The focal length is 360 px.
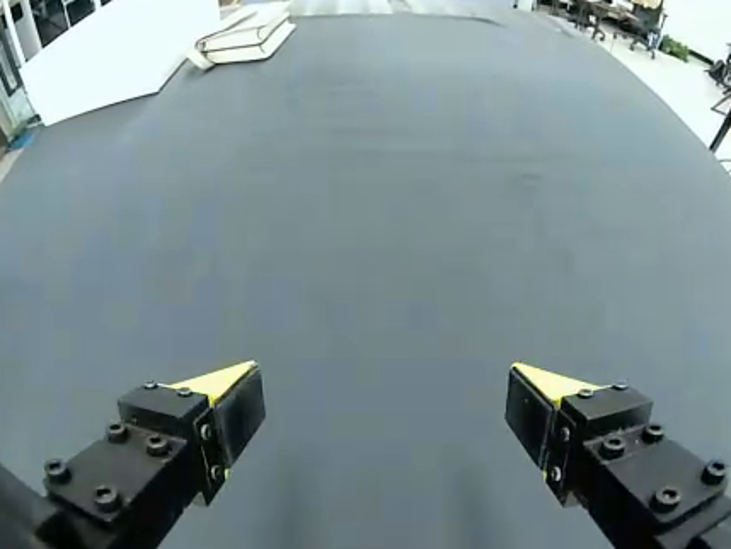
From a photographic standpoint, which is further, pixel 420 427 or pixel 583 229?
pixel 583 229

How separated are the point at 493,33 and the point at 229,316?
2.519ft

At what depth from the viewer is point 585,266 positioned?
28.4 centimetres

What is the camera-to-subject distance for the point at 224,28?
49.3 centimetres

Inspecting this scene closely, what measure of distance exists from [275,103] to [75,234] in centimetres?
30.7

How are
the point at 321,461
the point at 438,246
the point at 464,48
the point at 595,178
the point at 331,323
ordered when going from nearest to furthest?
the point at 321,461, the point at 331,323, the point at 438,246, the point at 595,178, the point at 464,48

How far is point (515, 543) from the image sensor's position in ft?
0.550

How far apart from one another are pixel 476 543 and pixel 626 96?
2.415 feet

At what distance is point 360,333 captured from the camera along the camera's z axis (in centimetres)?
25.6

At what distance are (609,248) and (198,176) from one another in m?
0.433

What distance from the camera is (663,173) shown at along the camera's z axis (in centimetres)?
36.7

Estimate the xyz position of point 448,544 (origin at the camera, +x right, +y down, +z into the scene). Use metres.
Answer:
(0.048, 0.168, 0.172)

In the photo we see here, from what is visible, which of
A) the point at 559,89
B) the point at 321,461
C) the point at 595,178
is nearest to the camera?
the point at 321,461

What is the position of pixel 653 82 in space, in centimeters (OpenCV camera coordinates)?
(252.4, -163.2, 206.2)

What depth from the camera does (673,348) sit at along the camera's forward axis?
0.762 feet

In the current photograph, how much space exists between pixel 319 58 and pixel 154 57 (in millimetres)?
287

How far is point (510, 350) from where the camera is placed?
9.64 inches

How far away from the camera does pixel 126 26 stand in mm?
362

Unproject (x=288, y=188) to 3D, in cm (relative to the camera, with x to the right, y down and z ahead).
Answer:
(-7.5, -8.3, 33.8)

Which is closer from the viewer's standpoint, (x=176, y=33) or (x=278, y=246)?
(x=278, y=246)

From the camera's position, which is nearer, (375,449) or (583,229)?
(375,449)

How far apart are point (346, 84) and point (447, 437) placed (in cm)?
45.7

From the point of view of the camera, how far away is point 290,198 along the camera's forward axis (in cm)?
33.0
